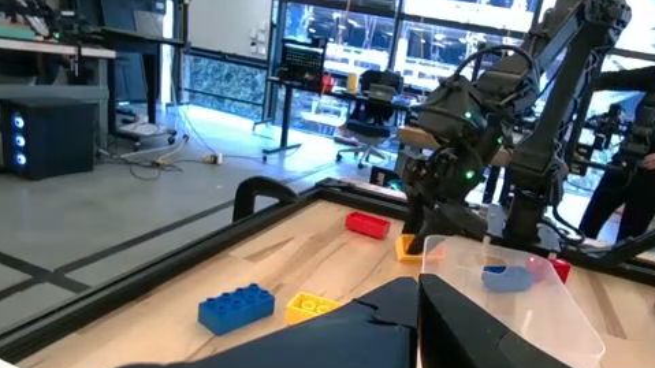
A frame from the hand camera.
[request] Sweeping right in the camera image, does the gripper travel toward or away from the yellow block near (308, 304)?
[reply] away from
[request] If this image were rotated 180 degrees, which side of the yellow block near (308, 304) would the gripper be on, right or left?
[reply] left
